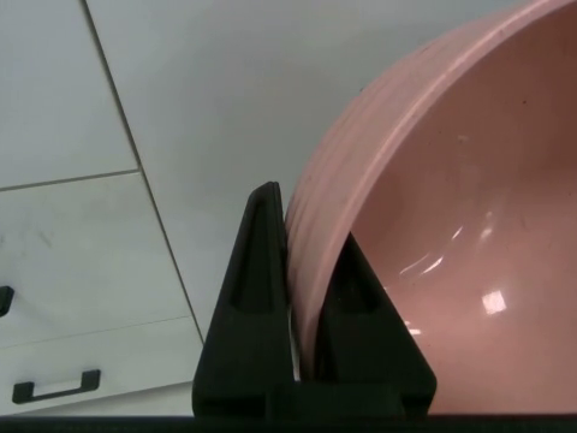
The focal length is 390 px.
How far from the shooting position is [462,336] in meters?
0.170

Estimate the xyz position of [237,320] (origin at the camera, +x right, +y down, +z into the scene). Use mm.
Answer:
(-10, 20, 73)

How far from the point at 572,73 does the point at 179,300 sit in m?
0.281

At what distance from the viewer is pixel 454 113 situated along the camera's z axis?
139mm

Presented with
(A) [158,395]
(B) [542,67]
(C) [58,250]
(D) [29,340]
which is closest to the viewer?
(B) [542,67]

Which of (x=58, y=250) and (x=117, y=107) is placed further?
(x=58, y=250)

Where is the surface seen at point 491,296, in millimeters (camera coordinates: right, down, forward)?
(87, 35, 174)

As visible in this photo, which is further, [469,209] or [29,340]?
[29,340]

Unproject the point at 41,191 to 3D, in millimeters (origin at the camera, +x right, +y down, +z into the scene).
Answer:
(-127, -13, 193)

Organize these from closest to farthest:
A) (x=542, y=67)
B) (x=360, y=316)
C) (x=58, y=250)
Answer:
(x=360, y=316) → (x=542, y=67) → (x=58, y=250)

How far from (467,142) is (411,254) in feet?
0.160

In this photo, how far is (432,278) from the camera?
0.565 feet

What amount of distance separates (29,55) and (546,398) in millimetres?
246

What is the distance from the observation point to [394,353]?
0.228 feet

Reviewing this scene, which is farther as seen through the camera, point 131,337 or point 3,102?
point 131,337

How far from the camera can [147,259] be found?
25.8cm

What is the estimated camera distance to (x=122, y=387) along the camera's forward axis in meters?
0.458

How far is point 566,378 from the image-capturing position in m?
0.160

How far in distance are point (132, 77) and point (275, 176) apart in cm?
9.1

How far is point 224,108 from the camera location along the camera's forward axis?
0.612 feet

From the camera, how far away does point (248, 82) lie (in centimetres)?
18.2

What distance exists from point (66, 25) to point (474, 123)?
0.506 ft

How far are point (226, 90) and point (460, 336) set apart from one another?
0.492 feet
